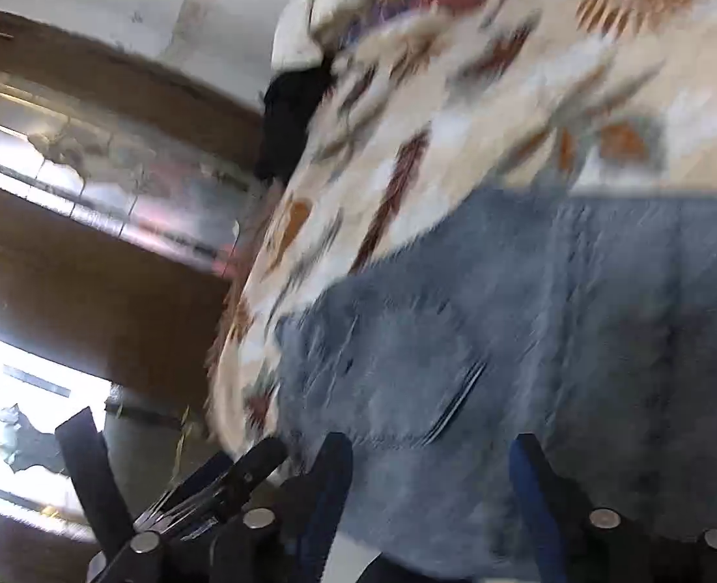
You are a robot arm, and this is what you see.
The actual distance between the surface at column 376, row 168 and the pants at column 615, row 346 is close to fifteen inches.
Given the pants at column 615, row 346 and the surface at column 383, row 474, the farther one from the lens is the surface at column 383, row 474.
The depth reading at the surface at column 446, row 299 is ten inches.
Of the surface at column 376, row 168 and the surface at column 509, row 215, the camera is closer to the surface at column 509, row 215.
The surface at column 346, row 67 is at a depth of twenty-nine inches.
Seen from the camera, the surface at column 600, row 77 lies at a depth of nine inches.
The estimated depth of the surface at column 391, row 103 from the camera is twenty-one inches.
